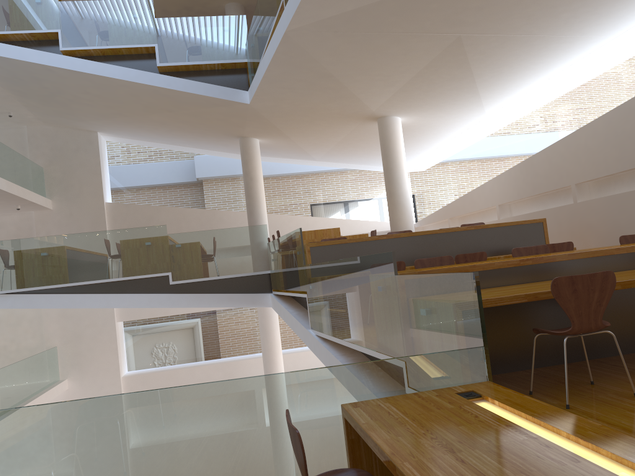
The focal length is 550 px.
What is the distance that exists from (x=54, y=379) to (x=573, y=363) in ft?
37.0

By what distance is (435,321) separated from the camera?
3275 millimetres

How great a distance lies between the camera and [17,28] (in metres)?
8.72

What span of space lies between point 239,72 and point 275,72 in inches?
87.7

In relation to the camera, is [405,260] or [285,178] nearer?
[405,260]

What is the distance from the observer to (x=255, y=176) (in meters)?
11.8

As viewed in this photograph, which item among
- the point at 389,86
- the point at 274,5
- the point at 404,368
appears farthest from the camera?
the point at 389,86

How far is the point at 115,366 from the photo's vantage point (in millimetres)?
12660

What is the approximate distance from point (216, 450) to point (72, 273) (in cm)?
683

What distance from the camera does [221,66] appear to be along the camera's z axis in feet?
30.6

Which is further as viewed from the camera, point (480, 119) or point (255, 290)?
point (480, 119)

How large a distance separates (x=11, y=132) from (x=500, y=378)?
41.9ft

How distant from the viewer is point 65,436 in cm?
256

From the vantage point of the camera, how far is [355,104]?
30.0ft

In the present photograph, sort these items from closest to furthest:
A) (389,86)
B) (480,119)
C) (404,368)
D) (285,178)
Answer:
(404,368) → (389,86) → (480,119) → (285,178)

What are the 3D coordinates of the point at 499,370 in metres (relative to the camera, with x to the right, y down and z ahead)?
(1.28, 0.94, 3.87)

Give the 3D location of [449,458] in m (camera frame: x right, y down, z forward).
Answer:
(0.42, 0.71, 1.76)

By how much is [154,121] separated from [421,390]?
9.92 meters

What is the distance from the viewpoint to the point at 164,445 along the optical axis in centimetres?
260

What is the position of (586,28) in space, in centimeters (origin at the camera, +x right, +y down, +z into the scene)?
(310, -242, 635)

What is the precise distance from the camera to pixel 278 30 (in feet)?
21.2

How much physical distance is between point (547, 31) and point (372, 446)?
5.91 meters

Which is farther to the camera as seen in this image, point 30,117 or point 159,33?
point 30,117
